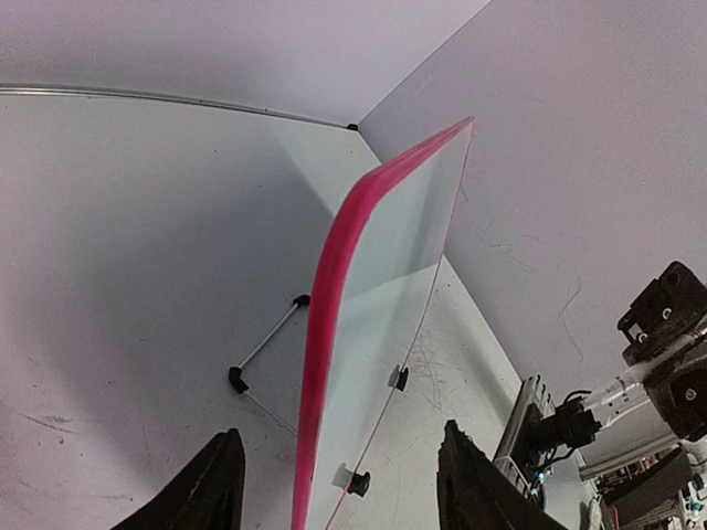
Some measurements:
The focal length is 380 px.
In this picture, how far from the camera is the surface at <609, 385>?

506mm

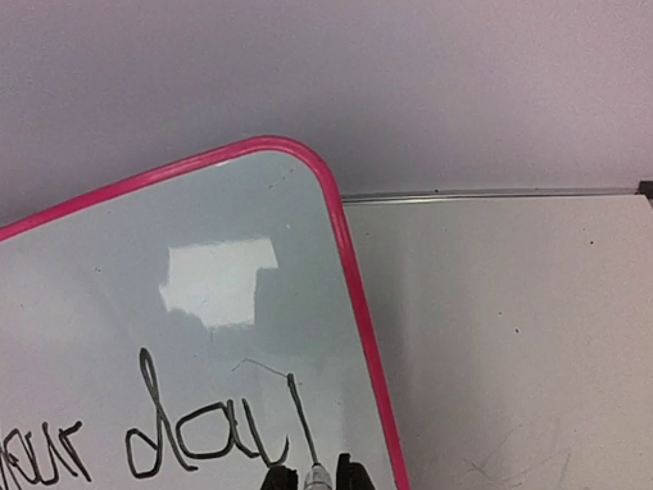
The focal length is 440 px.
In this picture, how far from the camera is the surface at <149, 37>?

436mm

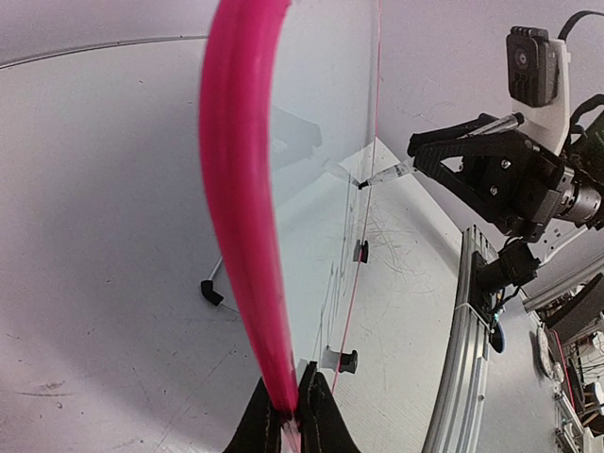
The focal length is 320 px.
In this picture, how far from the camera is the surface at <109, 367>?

198mm

